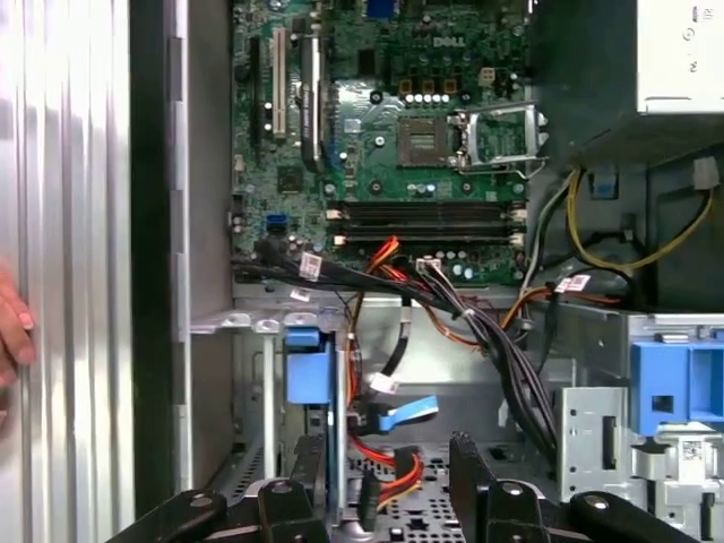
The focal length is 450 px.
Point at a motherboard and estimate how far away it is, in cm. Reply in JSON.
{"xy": [386, 121], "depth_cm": 37.0}
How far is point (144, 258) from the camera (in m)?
0.217
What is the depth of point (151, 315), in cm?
21.8
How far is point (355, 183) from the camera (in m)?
0.371
